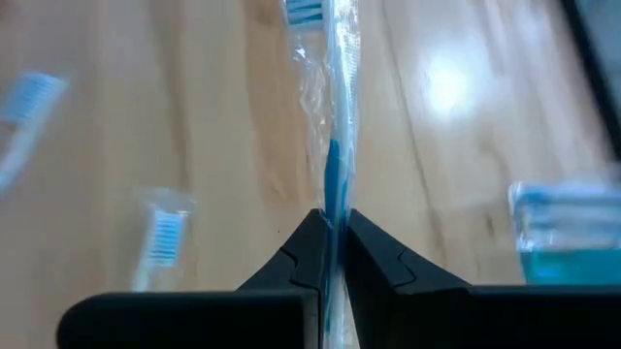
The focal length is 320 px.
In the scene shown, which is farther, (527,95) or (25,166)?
(527,95)

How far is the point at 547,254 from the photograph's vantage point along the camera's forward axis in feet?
0.99

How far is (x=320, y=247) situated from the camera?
75mm

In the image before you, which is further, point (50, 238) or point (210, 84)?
point (210, 84)

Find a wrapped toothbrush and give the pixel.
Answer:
(334, 145)

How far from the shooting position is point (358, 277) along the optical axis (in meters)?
0.08

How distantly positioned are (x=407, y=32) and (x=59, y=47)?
0.897 feet

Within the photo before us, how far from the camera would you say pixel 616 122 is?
421 mm

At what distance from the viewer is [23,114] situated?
16.1 cm

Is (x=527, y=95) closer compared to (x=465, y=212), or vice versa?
(x=465, y=212)

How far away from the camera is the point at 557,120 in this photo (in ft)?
1.24

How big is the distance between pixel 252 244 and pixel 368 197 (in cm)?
9.4

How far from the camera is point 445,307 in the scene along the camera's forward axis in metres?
0.04

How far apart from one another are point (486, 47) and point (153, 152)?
1.177 ft

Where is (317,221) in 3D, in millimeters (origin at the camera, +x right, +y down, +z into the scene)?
(3, 15, 93)

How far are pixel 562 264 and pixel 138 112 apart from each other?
37.1 cm

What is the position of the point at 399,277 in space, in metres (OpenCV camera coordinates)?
(0.018, 0.021, 0.062)

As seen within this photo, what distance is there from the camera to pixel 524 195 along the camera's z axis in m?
0.32
